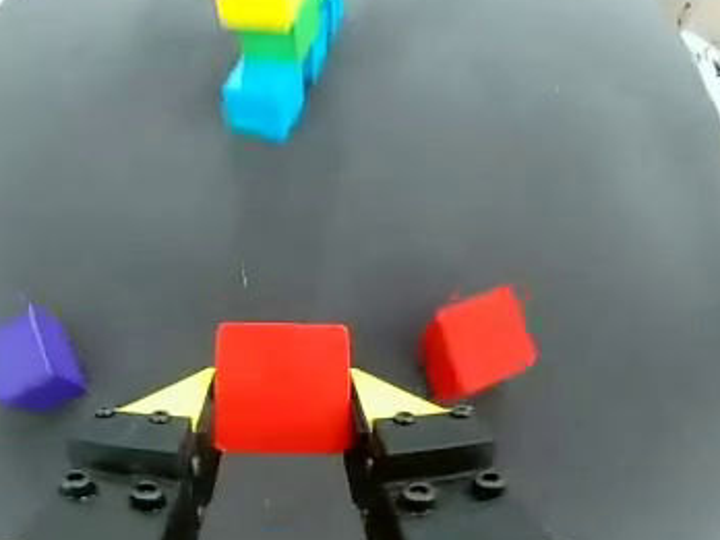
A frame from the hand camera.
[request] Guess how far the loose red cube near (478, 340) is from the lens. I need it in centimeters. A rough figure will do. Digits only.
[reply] 15
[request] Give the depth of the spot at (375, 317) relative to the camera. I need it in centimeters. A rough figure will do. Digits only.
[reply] 18
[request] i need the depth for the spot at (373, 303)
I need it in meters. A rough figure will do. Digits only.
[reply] 0.18
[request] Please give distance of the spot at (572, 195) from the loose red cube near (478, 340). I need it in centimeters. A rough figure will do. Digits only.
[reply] 11
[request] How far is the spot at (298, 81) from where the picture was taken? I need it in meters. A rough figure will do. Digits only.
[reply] 0.20
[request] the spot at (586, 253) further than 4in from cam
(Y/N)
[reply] Y
